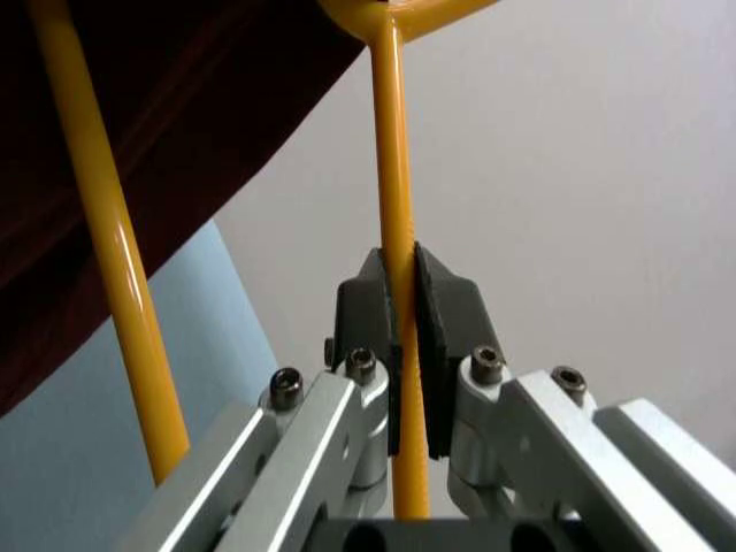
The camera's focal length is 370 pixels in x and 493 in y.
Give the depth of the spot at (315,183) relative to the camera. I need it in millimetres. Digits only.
590
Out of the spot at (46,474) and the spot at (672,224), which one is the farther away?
spot at (672,224)
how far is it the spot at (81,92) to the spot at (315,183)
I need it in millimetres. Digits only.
479
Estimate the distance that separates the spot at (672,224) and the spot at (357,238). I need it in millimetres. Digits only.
467
